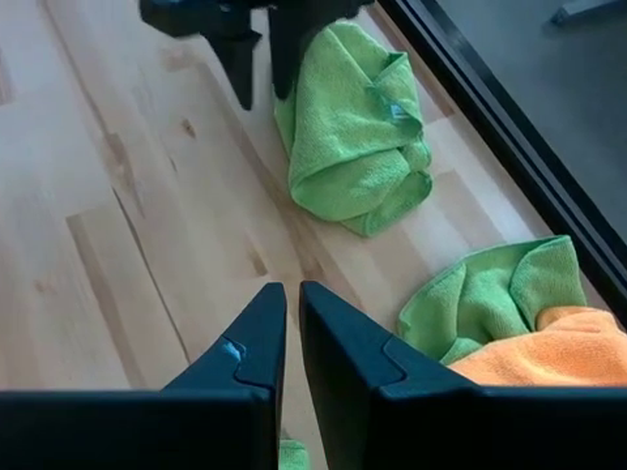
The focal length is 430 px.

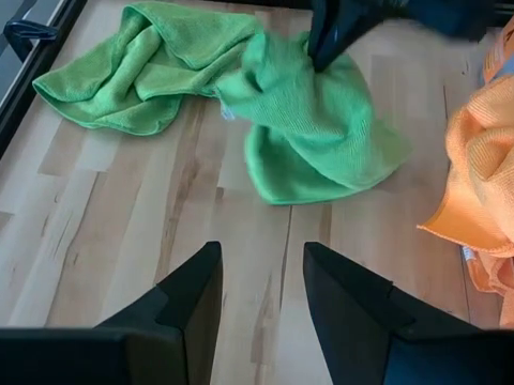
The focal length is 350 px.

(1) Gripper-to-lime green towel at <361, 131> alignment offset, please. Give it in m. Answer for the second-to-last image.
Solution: right 0.076 meters / up 0.010 meters
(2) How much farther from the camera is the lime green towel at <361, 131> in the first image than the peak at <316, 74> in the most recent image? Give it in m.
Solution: 0.054 meters
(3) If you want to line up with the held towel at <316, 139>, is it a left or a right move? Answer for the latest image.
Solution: right
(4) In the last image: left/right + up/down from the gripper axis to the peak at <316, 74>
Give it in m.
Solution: right 0.064 meters / up 0.052 meters
